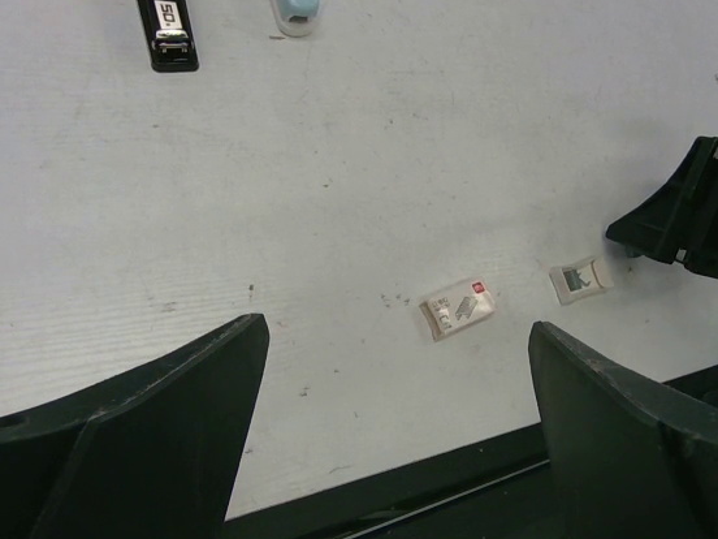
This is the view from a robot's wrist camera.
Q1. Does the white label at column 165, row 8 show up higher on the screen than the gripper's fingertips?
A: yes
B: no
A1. A

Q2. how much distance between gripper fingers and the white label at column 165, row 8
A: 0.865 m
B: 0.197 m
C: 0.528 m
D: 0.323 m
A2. D

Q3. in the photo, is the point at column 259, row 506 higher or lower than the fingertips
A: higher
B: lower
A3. B

